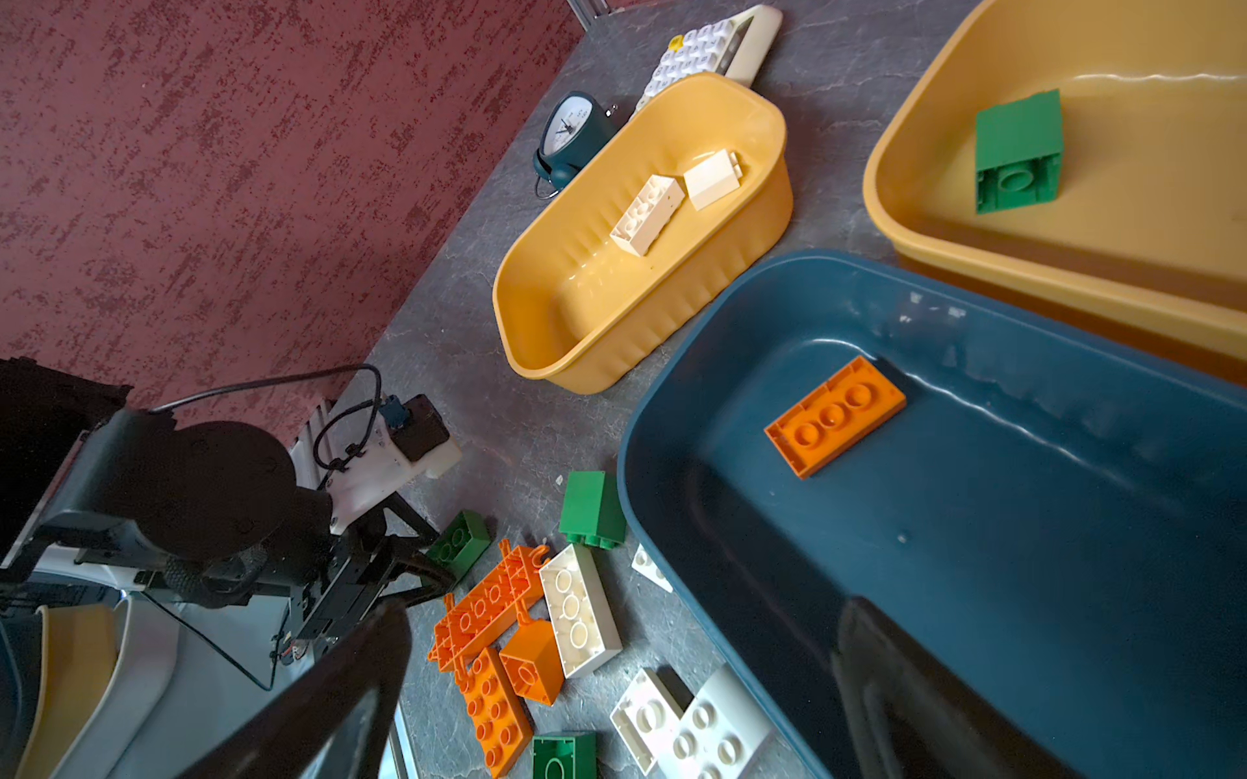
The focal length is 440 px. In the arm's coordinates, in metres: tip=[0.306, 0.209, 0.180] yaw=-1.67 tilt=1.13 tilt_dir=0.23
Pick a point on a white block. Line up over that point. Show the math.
White block: pixel (586, 637)
Going straight down, the gripper lands at: (789, 658)
Gap right in the image ~ -0.119 m
Gap up in the image ~ 0.012 m
Image right, in the arm's axes = (cos(yaw), sin(yaw)) = (cos(-1.67), sin(-1.67)) = (-0.099, -0.995)
Image up, in the arm's axes = (-sin(yaw), cos(yaw)) = (0.995, -0.099)
Move = gap right * image right + gap up * image up = -0.119 * (-0.099, -0.995) + 0.012 * (0.995, -0.099) = (0.024, 0.117) m
Goal = tip + move = (0.306, 0.209) + (0.024, 0.117) = (0.330, 0.326) m
Distance to move = sqrt(0.024**2 + 0.117**2) = 0.119 m
Lined up before moving (within 0.02 m)? 0.119 >= 0.02, so no
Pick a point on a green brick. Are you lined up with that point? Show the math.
Green brick: pixel (591, 523)
Going straight down, the gripper lands at: (789, 658)
Gap right in the image ~ -0.110 m
Gap up in the image ~ 0.070 m
Image right, in the arm's axes = (cos(yaw), sin(yaw)) = (cos(-1.67), sin(-1.67)) = (-0.099, -0.995)
Image up, in the arm's axes = (-sin(yaw), cos(yaw)) = (0.995, -0.099)
Move = gap right * image right + gap up * image up = -0.110 * (-0.099, -0.995) + 0.070 * (0.995, -0.099) = (0.081, 0.103) m
Goal = tip + move = (0.306, 0.209) + (0.081, 0.103) = (0.387, 0.312) m
Distance to move = sqrt(0.081**2 + 0.103**2) = 0.131 m
Lined up (within 0.02 m)? 0.131 >= 0.02, so no
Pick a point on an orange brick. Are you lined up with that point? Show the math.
Orange brick: pixel (851, 404)
Going straight down, the gripper lands at: (789, 658)
Gap right in the image ~ 0.050 m
Gap up in the image ~ 0.110 m
Image right, in the arm's axes = (cos(yaw), sin(yaw)) = (cos(-1.67), sin(-1.67)) = (-0.099, -0.995)
Image up, in the arm's axes = (-sin(yaw), cos(yaw)) = (0.995, -0.099)
Move = gap right * image right + gap up * image up = 0.050 * (-0.099, -0.995) + 0.110 * (0.995, -0.099) = (0.105, -0.061) m
Goal = tip + move = (0.306, 0.209) + (0.105, -0.061) = (0.411, 0.148) m
Distance to move = sqrt(0.105**2 + (-0.061)**2) = 0.121 m
Lined up (within 0.02 m)? 0.121 >= 0.02, so no
